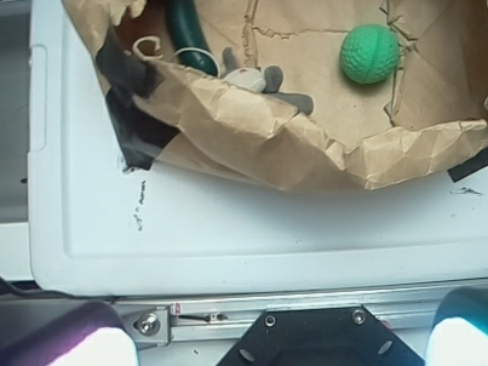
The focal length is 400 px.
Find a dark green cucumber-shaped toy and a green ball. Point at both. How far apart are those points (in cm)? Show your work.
Dark green cucumber-shaped toy: pixel (188, 26), depth ~ 29.4 cm
Green ball: pixel (371, 52), depth ~ 26.5 cm
Offset across the image ~ 13.2 cm
Depth offset = 29.4 - 26.5 = 2.9 cm
Total distance = sqrt(offset across the image**2 + depth offset**2) = sqrt(13.2**2 + 2.9**2) = 13.5 cm
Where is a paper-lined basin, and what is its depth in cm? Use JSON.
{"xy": [264, 147], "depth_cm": 18.8}
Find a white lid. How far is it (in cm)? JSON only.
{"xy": [299, 233], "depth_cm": 29.2}
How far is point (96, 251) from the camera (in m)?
0.29
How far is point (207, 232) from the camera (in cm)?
29.4
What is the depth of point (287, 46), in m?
0.30
